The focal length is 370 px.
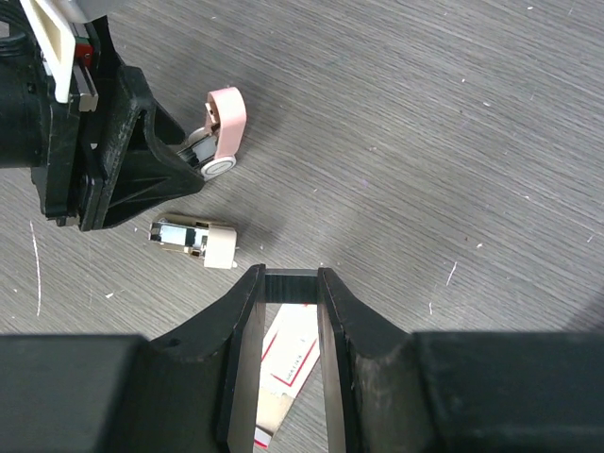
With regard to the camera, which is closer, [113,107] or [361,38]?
[113,107]

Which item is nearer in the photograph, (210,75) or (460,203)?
(460,203)

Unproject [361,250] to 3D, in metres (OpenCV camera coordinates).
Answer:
(0.044, 0.013, 0.253)

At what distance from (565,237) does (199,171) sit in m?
0.24

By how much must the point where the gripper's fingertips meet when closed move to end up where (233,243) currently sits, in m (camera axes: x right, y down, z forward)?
(-0.032, -0.011, 0.052)

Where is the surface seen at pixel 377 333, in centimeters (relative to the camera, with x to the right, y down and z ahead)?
(1.7, 2.2, 8.0)

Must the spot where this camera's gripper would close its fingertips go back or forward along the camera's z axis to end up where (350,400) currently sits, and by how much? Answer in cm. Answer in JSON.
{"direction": "back", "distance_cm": 9.0}

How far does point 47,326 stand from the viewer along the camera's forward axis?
307 mm

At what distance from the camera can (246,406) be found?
0.09 meters

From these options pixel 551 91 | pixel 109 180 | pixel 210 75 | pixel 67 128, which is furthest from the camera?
pixel 210 75

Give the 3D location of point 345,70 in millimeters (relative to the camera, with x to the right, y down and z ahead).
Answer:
(34, -111, 256)

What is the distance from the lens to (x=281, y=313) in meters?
0.25

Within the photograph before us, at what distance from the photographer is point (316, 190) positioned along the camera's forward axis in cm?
26.0

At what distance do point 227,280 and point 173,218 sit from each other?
6.2cm

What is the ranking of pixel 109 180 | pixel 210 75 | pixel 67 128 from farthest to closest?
pixel 210 75
pixel 109 180
pixel 67 128

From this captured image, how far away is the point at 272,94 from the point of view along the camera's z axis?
0.27 meters

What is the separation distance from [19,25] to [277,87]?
15.1 cm

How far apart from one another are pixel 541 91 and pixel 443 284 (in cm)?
13.6

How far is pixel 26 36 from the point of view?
0.521 ft

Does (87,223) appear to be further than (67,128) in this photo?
Yes

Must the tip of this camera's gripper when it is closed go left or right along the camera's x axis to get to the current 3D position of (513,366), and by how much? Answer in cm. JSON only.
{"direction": "right", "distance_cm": 2.1}

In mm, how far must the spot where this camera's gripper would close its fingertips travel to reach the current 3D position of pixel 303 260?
112

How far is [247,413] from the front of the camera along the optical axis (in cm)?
9.4

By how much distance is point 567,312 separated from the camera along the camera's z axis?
0.23m

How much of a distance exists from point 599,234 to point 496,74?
117mm

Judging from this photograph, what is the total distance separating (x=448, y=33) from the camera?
0.24m

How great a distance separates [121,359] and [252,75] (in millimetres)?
268
